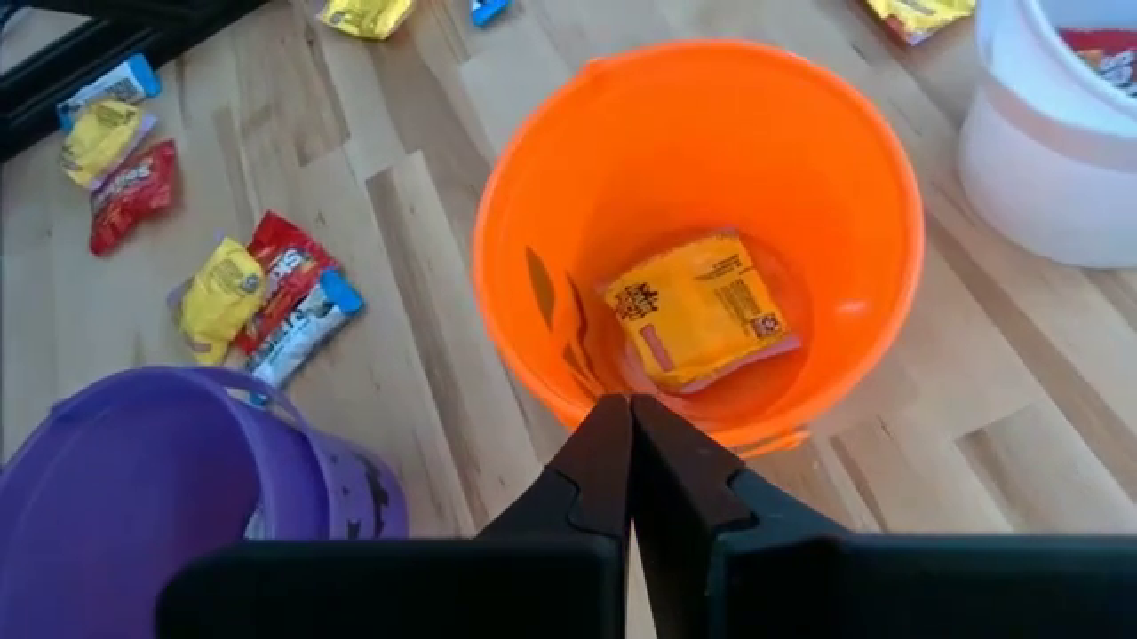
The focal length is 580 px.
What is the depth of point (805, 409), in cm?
16.3
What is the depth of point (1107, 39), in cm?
25.9
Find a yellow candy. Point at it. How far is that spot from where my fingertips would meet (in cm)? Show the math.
Where the fingertips would meet: pixel (635, 417), depth ≈ 10.9 cm
Yellow candy: pixel (699, 311), depth ≈ 28.2 cm
Ahead = object depth - fingertip depth = 28.2 - 10.9 = 17.3 cm
Right of the fingertips ≈ 4.8 cm
Down from the fingertips ≈ -2.2 cm
Straight-line distance = √(ahead² + right² + down²) = √(17.3² + 4.8² + (-2.2)²) = 18.1 cm
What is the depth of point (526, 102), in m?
0.369
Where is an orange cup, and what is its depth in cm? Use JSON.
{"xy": [713, 231], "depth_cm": 30.0}
